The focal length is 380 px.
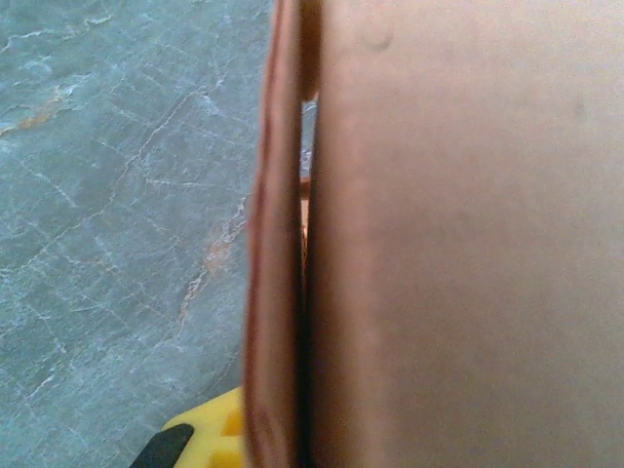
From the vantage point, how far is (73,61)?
0.182m

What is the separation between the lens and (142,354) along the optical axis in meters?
0.138

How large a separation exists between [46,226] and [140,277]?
4.2 centimetres

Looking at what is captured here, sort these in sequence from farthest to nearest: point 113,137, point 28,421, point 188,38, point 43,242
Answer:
1. point 188,38
2. point 113,137
3. point 43,242
4. point 28,421

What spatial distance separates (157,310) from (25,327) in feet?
0.142

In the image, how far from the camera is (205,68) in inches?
7.82

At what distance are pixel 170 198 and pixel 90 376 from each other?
0.245 ft

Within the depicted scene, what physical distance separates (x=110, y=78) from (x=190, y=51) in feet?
0.143

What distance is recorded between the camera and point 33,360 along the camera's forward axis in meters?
0.129

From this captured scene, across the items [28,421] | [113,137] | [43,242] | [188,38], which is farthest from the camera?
[188,38]

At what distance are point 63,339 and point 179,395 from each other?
1.78 inches

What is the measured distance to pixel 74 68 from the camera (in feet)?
0.591

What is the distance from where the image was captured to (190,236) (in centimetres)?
16.0

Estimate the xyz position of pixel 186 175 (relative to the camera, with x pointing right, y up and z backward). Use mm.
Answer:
(-54, 27, -171)

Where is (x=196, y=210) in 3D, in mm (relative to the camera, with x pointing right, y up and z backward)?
(-48, 11, -165)

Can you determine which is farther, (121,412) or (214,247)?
(214,247)

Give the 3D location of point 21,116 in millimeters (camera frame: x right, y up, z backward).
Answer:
(-123, 51, -164)

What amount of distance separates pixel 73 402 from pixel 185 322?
0.142 ft

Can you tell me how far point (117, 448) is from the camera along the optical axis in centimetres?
12.5

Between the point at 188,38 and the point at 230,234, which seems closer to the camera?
the point at 230,234

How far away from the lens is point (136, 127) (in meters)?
0.175

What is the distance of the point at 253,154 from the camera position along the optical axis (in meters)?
0.184
